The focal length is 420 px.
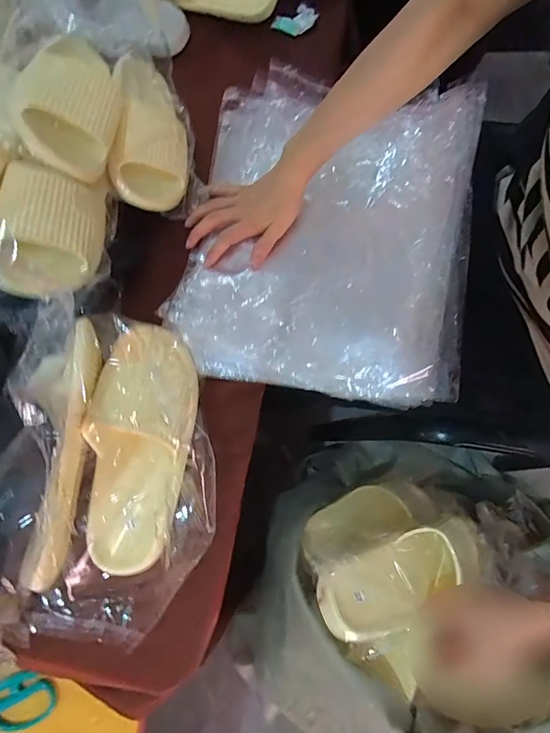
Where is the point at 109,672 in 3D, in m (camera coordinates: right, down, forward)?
(-0.171, 0.315, 0.431)

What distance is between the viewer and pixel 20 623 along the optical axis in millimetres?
403

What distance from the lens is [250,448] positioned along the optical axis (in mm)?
494

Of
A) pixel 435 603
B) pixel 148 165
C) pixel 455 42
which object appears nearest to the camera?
pixel 455 42

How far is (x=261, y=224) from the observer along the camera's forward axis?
0.537 meters

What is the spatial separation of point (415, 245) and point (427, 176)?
8.2 centimetres

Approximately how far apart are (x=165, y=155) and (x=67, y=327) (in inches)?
9.98

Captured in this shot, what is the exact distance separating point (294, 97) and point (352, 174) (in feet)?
0.400

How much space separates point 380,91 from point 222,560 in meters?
0.538

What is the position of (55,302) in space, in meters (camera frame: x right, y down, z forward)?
(-0.222, -0.065, 0.425)

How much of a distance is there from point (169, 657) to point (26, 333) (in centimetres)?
36.5

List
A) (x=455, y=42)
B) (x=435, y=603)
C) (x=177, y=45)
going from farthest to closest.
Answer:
(x=177, y=45) → (x=435, y=603) → (x=455, y=42)

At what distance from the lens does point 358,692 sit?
1.351 feet

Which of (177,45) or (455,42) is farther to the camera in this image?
(177,45)

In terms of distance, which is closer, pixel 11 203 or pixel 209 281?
pixel 11 203

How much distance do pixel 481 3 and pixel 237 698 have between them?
119.2 cm

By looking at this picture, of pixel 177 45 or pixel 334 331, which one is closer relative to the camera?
pixel 334 331

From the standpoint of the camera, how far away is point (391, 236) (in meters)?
0.515

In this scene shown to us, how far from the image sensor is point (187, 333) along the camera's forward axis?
49.9cm

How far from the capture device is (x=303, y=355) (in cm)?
49.2

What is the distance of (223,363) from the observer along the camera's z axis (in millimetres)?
500

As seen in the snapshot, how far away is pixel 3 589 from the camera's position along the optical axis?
0.356 m

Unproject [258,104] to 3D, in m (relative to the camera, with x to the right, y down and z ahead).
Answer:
(-0.023, -0.364, 0.581)
